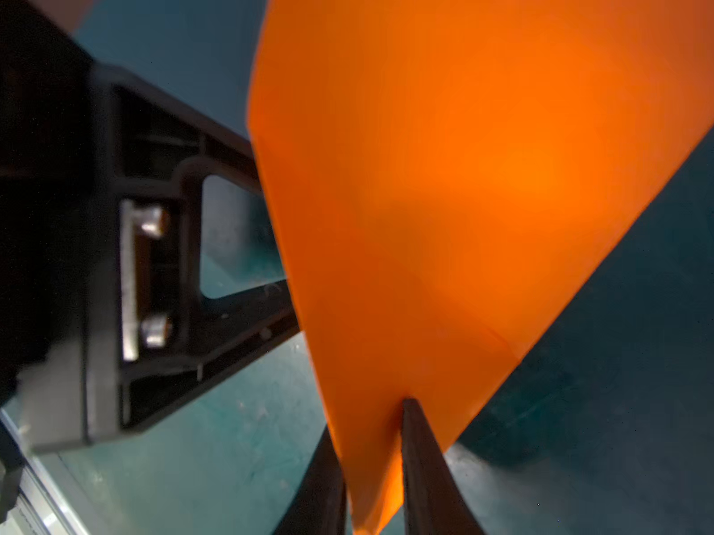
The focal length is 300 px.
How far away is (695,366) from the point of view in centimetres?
7.5

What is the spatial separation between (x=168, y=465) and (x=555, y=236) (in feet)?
0.70

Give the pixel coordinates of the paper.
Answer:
[470,185]

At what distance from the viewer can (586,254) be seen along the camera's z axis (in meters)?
0.08

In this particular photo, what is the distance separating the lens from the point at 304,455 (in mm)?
134

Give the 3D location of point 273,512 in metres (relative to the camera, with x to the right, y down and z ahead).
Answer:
(-0.038, 0.105, 0.146)

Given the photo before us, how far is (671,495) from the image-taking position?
0.08 metres

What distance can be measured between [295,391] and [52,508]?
0.25 metres

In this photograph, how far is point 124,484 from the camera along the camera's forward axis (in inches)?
7.72

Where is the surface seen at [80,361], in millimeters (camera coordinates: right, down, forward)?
(-51, 16, 59)

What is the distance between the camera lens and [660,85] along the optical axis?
0.07 m

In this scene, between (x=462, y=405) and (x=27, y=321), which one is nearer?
(x=27, y=321)

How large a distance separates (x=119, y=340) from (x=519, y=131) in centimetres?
10.4

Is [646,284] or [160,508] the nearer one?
[646,284]

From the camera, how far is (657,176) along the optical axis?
70mm

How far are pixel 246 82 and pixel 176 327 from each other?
98 mm

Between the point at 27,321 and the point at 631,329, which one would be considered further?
the point at 631,329

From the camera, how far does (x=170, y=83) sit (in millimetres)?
137
